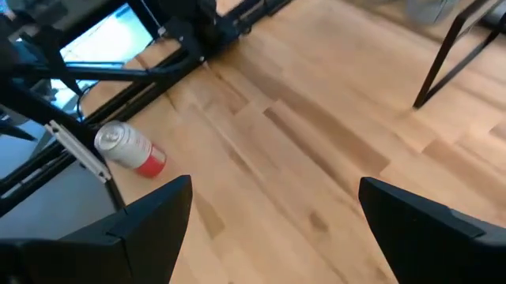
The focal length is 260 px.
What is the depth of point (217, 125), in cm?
52.3
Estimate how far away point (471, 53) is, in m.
0.455
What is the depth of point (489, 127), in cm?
39.3
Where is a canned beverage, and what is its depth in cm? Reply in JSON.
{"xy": [122, 144], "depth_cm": 40.4}
